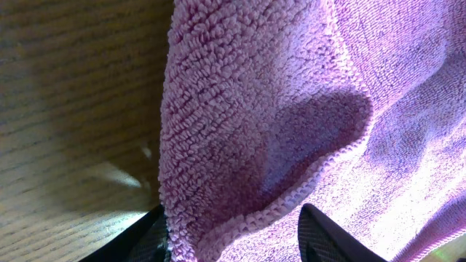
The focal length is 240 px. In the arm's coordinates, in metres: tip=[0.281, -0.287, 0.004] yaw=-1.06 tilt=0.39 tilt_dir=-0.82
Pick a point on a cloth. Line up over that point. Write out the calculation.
Cloth: pixel (314, 101)
Going straight down, the gripper lands at: (222, 198)
Offset right in the picture ≈ 0.035 m
Offset up in the picture ≈ 0.044 m
Picture right, in the arm's axes = (cos(yaw), sin(yaw)) = (cos(-1.06), sin(-1.06)) = (0.489, -0.872)
Picture up, in the arm's axes = (-sin(yaw), cos(yaw)) = (0.872, 0.489)
Move = offset right × picture right + offset up × picture up = 0.035 × (0.489, -0.872) + 0.044 × (0.872, 0.489) = (0.055, -0.009) m
New position = tip + move = (0.281, -0.287) + (0.055, -0.009) = (0.336, -0.296) m
Distance to move = √(0.055² + (-0.009)²) = 0.056 m
Lined up to begin with (within 0.02 m)? 0.056 ≥ 0.02, so no
